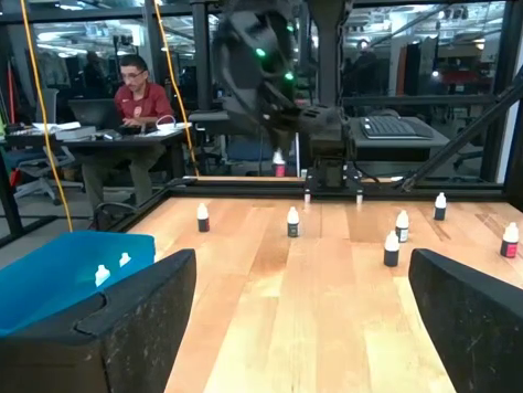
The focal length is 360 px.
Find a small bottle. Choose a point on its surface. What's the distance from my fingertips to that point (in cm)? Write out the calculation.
Where the fingertips would meet: pixel (307, 264), depth ≈ 11.0 cm
Small bottle: pixel (510, 239), depth ≈ 49.7 cm
Forward = object depth - fingertip depth = 49.7 - 11.0 = 38.7 cm
Right of the fingertips ≈ 32.1 cm
Down from the fingertips ≈ 3.3 cm
Total distance = √(forward² + right² + down²) = √(38.7² + 32.1² + 3.3²) = 50.4 cm
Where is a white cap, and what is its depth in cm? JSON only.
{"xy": [393, 239], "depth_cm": 49.4}
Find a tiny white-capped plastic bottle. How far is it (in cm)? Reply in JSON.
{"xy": [103, 274], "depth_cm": 41.3}
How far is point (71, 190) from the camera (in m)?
3.12
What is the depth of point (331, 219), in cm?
64.9
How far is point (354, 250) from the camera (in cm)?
53.3
